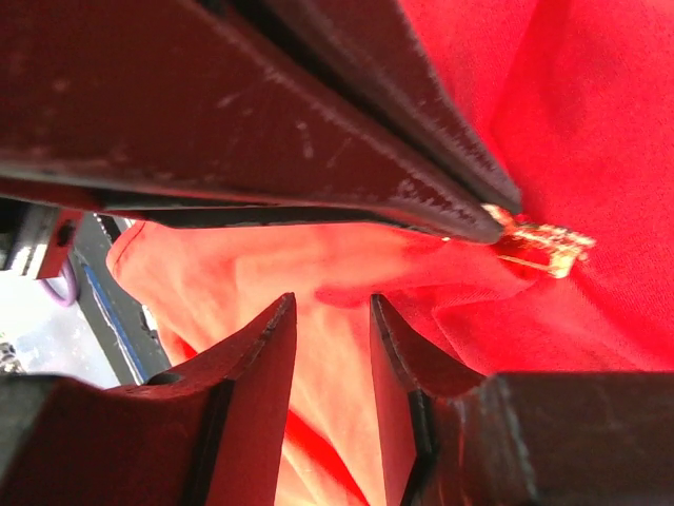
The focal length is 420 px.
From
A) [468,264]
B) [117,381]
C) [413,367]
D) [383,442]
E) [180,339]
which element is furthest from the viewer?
[117,381]

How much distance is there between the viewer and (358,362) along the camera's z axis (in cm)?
18.0

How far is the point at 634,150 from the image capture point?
0.328 ft

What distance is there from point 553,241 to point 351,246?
0.08 meters

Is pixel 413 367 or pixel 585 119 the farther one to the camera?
pixel 585 119

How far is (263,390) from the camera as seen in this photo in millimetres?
96

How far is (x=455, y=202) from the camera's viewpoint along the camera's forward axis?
74mm

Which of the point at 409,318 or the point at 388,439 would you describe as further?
the point at 409,318

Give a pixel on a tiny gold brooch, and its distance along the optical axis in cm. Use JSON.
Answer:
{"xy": [541, 245], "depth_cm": 9.7}

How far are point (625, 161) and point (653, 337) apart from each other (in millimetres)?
47

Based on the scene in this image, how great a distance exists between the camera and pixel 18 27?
0.03 meters

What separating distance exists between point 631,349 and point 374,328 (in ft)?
0.23

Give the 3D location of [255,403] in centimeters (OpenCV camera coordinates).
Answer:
(-1.9, 3.3, 8.8)

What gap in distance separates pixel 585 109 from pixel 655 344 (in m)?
0.06

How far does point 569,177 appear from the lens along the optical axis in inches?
4.32

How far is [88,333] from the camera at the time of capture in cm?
39.4

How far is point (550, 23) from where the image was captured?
0.336 feet

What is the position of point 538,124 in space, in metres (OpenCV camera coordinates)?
(0.052, -0.034, 0.110)
